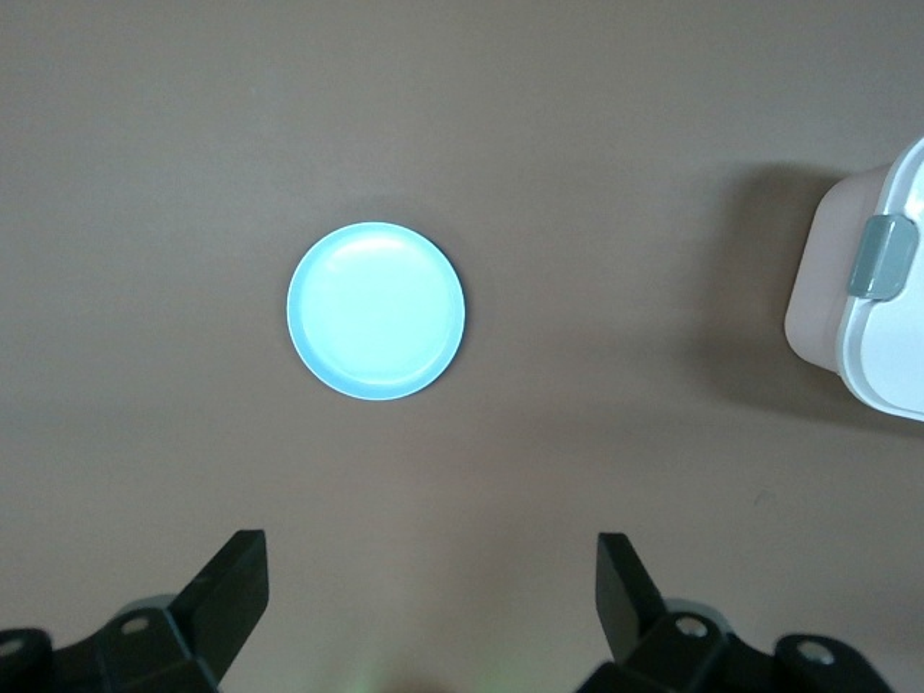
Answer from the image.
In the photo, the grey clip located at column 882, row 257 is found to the right of the gripper.
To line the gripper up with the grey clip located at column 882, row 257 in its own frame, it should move 33.2 cm to the right and 11.2 cm up.
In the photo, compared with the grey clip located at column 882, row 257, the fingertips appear lower.
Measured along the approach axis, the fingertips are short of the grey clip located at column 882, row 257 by 27.7 cm.
